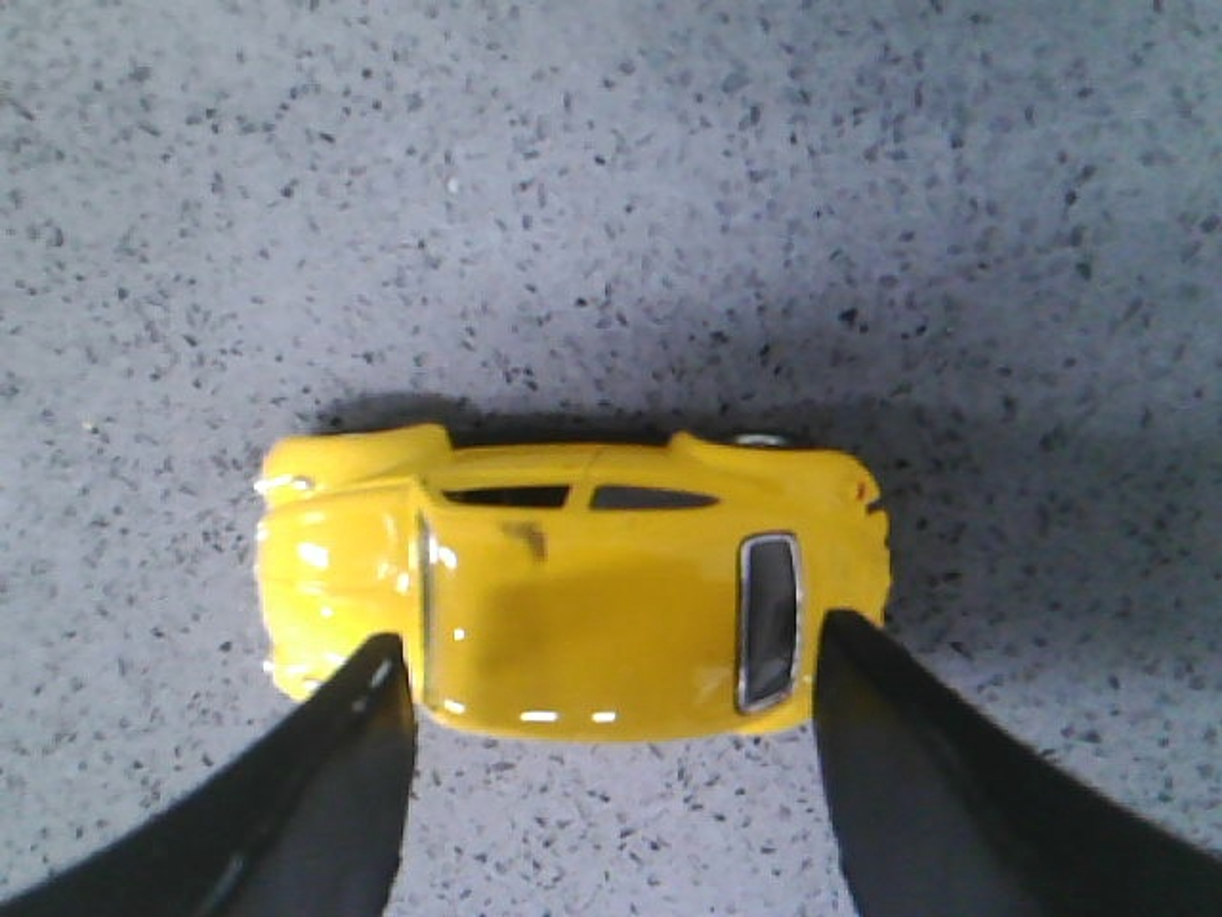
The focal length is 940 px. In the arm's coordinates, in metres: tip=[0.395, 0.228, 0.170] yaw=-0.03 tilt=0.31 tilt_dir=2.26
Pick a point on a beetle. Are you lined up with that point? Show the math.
Beetle: at (575, 583)
Spot straight below the gripper: (652, 647)
Offset right in the picture ≈ -0.010 m
Offset up in the picture ≈ 0.010 m
Picture right, in the arm's axes = (cos(yaw), sin(yaw)) = (cos(-0.03), sin(-0.03)) = (1.000, -0.030)
Picture up, in the arm's axes = (-sin(yaw), cos(yaw)) = (0.030, 1.000)
Move = offset right × picture right + offset up × picture up = -0.010 × (1.000, -0.030) + 0.010 × (0.030, 1.000) = (-0.010, 0.010) m
New position = tip + move = (0.395, 0.228) + (-0.010, 0.010) = (0.385, 0.238) m
Length of the move = √((-0.010)² + 0.010²) = 0.014 m
Lined up (within 0.02 m)? 0.014 < 0.02, so yes
